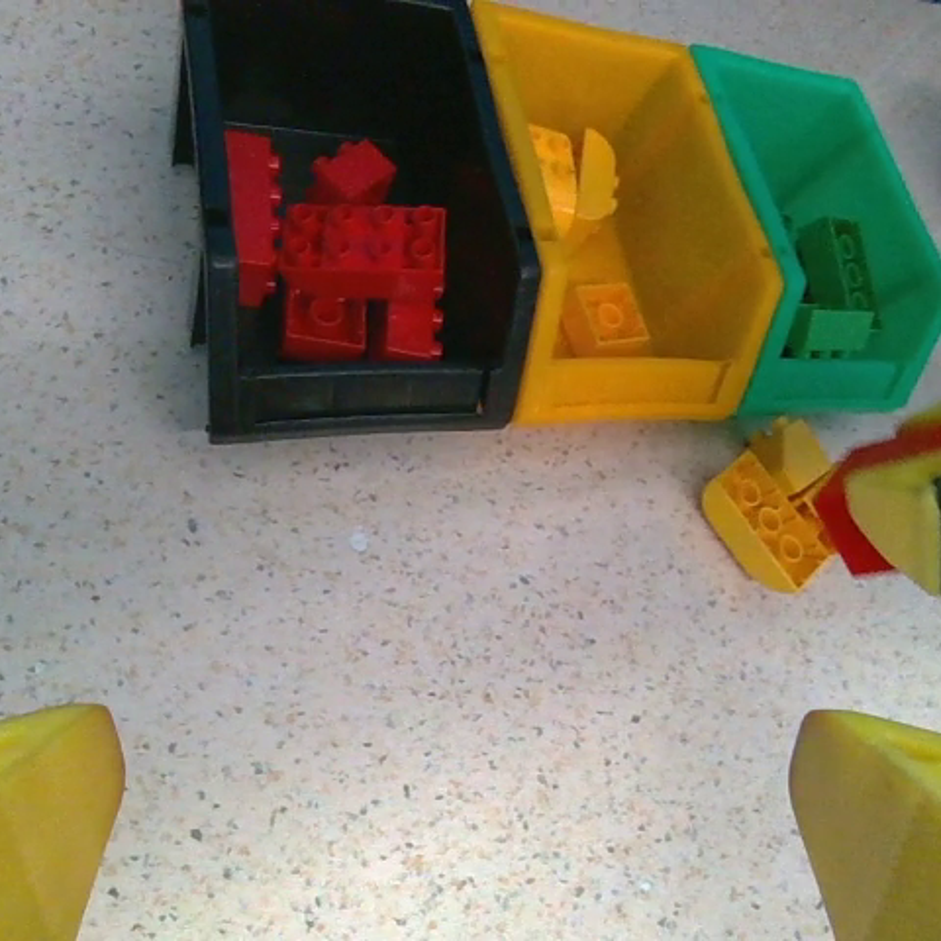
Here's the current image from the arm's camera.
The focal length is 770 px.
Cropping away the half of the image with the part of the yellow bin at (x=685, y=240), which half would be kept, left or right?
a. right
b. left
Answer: b
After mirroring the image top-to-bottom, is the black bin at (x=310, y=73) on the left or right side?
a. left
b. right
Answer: a
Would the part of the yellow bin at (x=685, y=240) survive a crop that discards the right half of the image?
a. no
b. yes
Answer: a
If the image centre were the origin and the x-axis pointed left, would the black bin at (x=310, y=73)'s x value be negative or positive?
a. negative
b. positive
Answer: b
